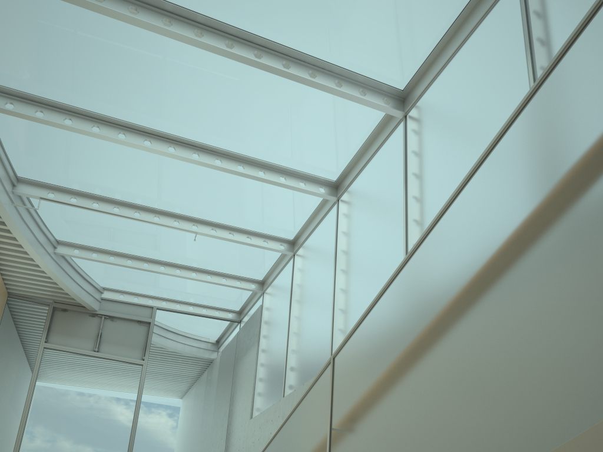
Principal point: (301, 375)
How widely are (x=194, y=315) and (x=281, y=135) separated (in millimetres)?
5745

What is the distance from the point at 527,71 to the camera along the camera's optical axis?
12.6 ft

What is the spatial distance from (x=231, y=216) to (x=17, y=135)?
9.93 ft

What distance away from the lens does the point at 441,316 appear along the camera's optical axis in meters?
1.63

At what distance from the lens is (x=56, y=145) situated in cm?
650

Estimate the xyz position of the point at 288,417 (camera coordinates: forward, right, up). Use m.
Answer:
(2.81, -0.07, -0.24)

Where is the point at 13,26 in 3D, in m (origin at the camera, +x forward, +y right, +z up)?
(4.92, -2.83, 3.43)

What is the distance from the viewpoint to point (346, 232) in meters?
6.68

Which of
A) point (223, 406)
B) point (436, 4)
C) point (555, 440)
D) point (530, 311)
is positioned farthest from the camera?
point (223, 406)

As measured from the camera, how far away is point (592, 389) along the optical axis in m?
1.07

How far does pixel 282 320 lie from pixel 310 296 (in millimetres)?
1186

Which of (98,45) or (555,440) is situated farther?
(98,45)

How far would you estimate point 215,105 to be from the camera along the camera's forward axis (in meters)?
5.84

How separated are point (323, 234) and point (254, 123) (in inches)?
75.6

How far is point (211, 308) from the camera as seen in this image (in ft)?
37.8

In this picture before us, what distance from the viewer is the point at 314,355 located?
696 cm

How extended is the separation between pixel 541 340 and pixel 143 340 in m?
10.4

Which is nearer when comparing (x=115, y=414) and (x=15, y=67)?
(x=15, y=67)

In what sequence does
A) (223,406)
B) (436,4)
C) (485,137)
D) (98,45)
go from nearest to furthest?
(485,137), (436,4), (98,45), (223,406)

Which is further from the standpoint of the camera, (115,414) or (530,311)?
(115,414)

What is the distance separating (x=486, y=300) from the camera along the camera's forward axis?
4.71ft

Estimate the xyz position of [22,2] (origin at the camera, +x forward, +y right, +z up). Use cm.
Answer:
(468, -261, 349)

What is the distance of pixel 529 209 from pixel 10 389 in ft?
33.5
